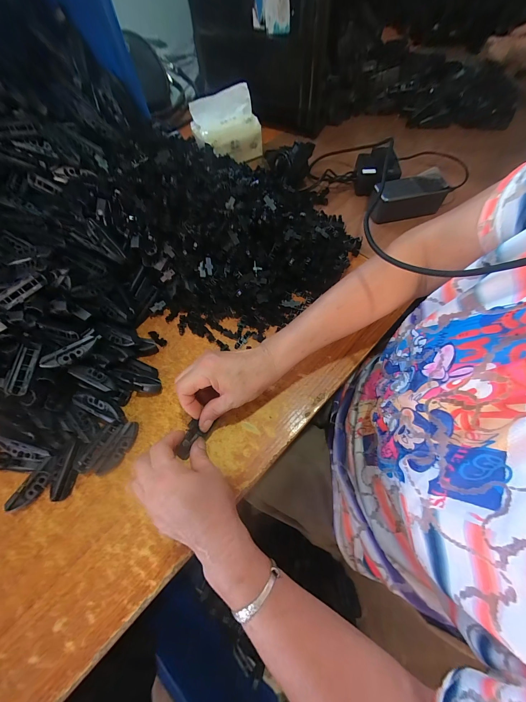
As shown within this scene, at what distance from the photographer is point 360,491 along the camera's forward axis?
342mm

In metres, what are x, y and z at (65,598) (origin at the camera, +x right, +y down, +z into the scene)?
(-0.217, 0.271, 0.292)

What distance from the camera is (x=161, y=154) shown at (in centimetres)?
39.2

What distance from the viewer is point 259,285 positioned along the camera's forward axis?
0.425 meters

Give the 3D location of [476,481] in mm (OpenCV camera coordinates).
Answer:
(156, 96, 195)

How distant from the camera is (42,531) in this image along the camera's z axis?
12.66 inches

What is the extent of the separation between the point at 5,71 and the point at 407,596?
0.938 m

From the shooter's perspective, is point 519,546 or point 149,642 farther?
point 149,642

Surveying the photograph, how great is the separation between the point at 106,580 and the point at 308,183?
2.411 feet

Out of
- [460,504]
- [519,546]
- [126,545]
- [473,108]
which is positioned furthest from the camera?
[473,108]

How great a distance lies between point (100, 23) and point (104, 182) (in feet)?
0.841

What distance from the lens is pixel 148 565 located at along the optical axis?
30.2cm

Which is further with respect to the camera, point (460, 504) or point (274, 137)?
point (274, 137)

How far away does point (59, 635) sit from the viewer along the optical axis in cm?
27.9

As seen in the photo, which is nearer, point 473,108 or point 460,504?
point 460,504

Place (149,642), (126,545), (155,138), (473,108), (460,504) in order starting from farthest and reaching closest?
(473,108)
(149,642)
(155,138)
(126,545)
(460,504)

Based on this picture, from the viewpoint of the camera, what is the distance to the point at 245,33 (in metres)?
0.612

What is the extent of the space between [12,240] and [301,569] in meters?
0.941

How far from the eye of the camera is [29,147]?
41.2 cm

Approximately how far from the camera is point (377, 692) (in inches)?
7.70

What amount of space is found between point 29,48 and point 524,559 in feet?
2.854

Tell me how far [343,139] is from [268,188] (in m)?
0.410

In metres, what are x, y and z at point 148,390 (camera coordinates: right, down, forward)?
(-0.158, 0.054, 0.370)
